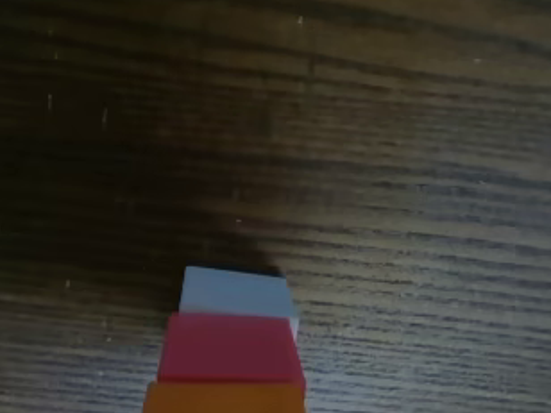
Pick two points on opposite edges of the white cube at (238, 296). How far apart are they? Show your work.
True size ≈ 2.7 cm
Endpoints: (183, 284), (293, 308)
Size in the image = √((293 - 183)² + (308 - 284)²) = 113 px
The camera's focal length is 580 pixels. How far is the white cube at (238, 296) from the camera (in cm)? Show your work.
Distance = focal length × true size / size in the image = 580 × 2.7 / 113 = 13.9 cm
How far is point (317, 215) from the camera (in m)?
0.145
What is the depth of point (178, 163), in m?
0.141
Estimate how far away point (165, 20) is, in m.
0.131
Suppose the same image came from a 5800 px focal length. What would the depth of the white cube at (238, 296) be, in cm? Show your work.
Distance = focal length × true size / size in the image = 5800 × 2.7 / 113 = 138.6 cm
